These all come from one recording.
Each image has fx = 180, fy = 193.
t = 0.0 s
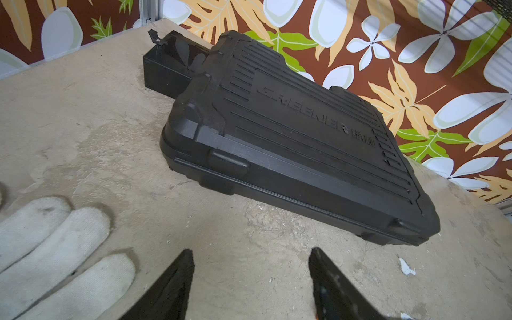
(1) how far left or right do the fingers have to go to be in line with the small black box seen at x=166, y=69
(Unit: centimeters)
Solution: 12.1 left
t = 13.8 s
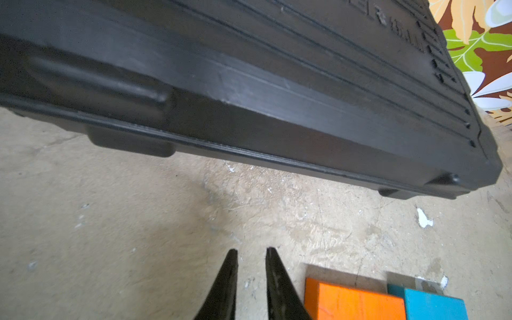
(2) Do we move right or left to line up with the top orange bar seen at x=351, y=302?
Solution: right
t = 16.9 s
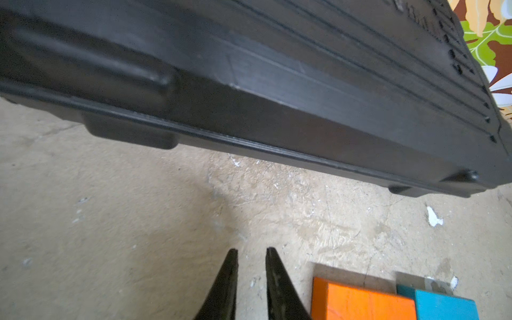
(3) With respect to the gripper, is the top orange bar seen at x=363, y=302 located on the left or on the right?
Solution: right
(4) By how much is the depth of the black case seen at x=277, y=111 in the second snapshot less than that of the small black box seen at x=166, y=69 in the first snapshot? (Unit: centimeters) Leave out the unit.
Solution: 16.9
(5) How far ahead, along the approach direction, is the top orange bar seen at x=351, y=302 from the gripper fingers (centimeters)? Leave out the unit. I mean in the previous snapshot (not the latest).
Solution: 0.9
